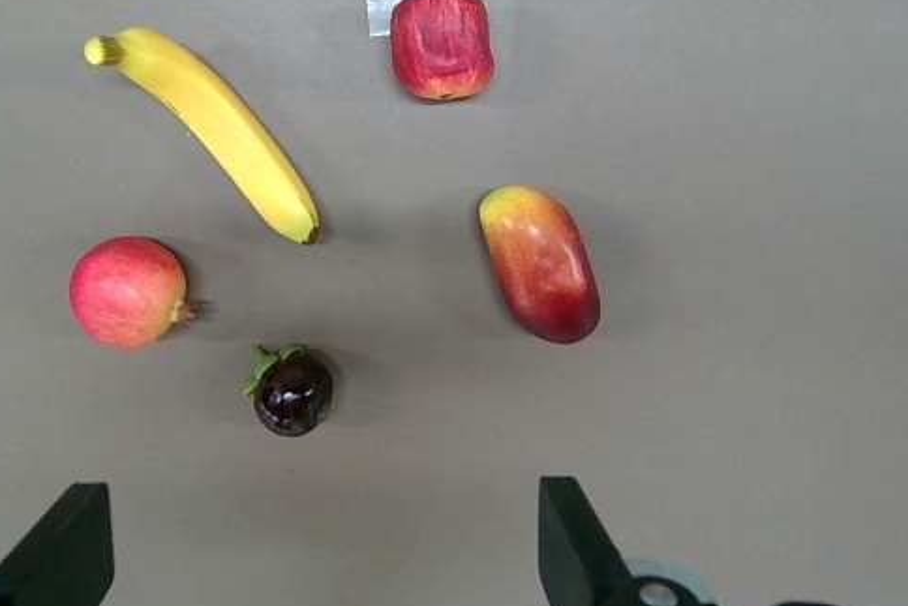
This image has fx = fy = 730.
**If the robot picked up the oblong red-and-yellow fruit near column 533, row 241, would it need to carry it left or right to reach the small dark purple fruit near column 287, row 387?**
left

**To get the long yellow banana near column 151, row 59 onto the oblong red-and-yellow fruit near column 533, row 241, is the required image direction down or up?**
down

**left or right: gripper position relative to the long yellow banana near column 151, row 59 in the image?**
right

